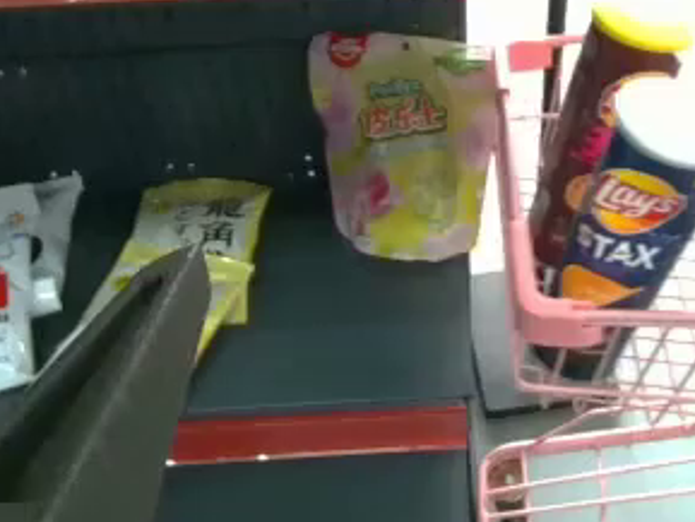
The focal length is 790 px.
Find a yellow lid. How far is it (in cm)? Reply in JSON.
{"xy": [664, 37], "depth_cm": 46.5}
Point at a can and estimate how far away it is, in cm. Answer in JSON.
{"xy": [648, 191], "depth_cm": 41.8}
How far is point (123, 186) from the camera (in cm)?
81.6
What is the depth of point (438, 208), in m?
0.71
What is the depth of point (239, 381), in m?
0.67
